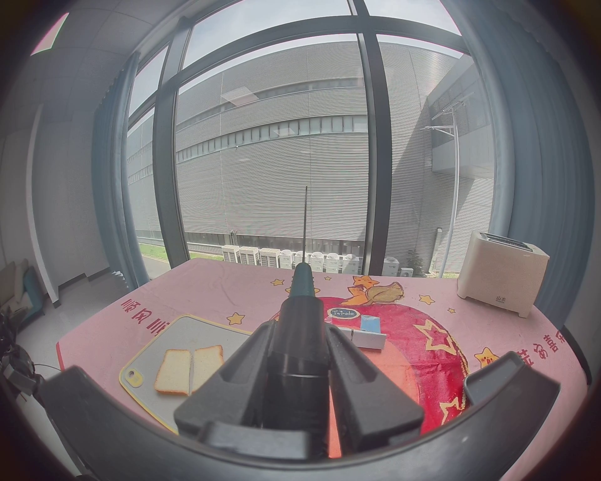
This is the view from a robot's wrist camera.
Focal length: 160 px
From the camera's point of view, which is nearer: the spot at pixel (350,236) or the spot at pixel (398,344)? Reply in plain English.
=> The spot at pixel (398,344) is closest.
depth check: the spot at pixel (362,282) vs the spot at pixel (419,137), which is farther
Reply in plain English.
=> The spot at pixel (419,137).
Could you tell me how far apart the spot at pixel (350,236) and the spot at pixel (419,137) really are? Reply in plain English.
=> Estimated: 61.9 centimetres.
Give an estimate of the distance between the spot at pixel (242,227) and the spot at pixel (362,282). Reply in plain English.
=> About 84.2 centimetres.
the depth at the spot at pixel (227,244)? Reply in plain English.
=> Looks like 110.7 centimetres.
